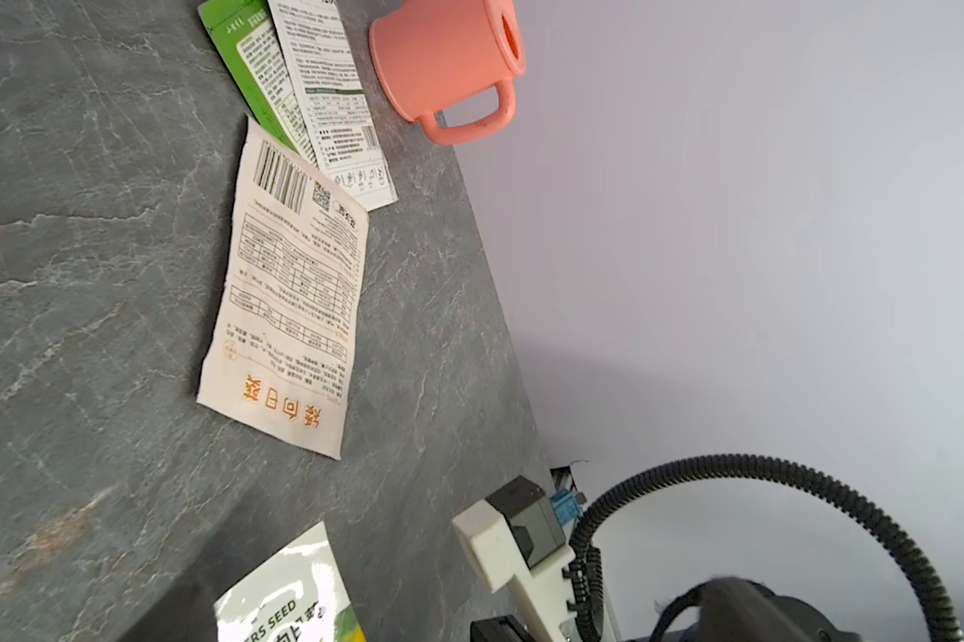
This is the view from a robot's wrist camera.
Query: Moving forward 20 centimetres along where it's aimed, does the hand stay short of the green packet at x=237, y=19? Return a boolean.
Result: True
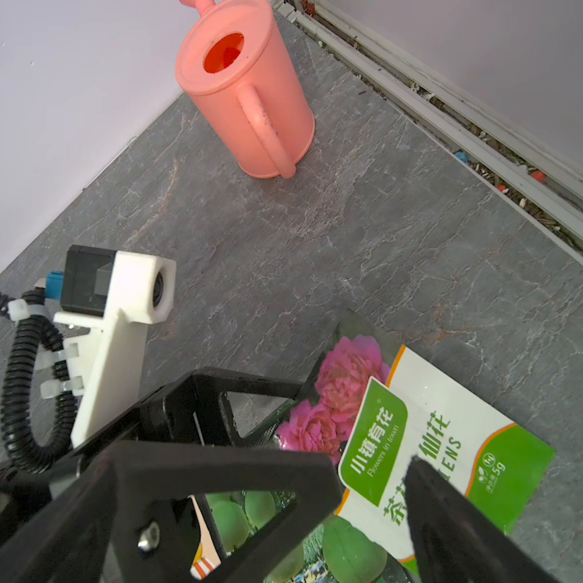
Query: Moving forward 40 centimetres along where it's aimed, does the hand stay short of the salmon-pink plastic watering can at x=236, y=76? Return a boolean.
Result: False
